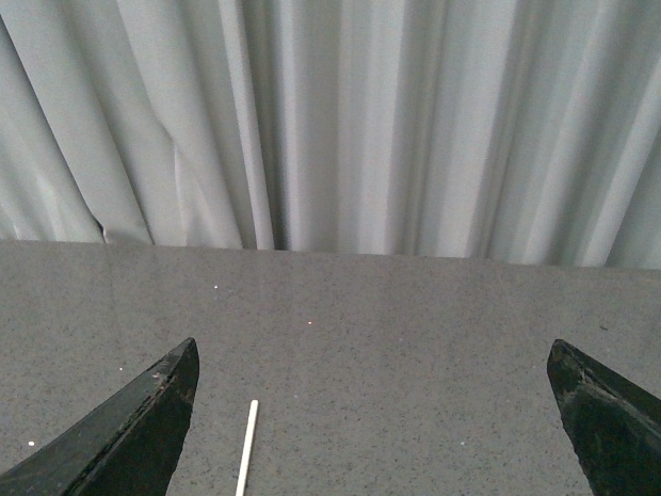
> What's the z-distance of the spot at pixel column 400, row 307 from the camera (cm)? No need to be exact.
57 centimetres
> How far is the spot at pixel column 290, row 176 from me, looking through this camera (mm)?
638 millimetres
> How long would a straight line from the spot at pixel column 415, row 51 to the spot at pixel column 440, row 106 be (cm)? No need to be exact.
9 centimetres
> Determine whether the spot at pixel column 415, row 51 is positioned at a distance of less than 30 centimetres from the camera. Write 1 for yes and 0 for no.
0
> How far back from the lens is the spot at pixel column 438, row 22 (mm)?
552 millimetres
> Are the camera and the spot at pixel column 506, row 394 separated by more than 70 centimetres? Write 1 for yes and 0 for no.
0
